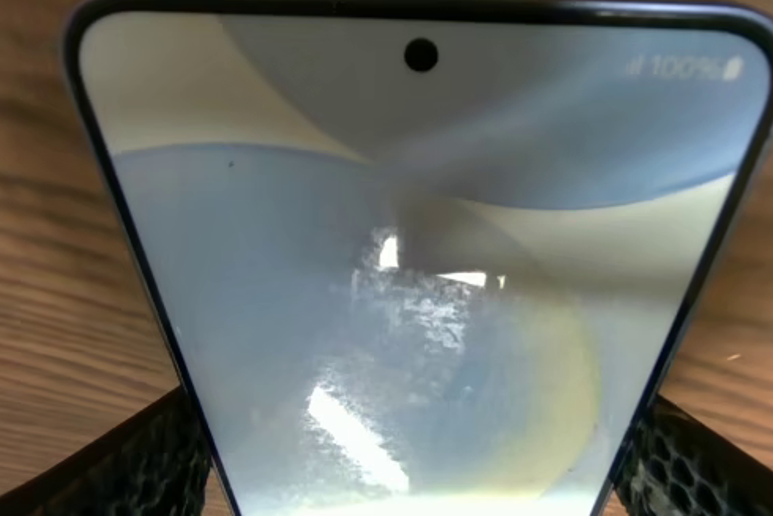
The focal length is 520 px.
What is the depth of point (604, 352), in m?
0.077
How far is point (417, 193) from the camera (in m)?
0.063
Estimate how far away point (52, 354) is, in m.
0.097
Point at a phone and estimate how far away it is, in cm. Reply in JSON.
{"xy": [429, 175], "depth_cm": 6.2}
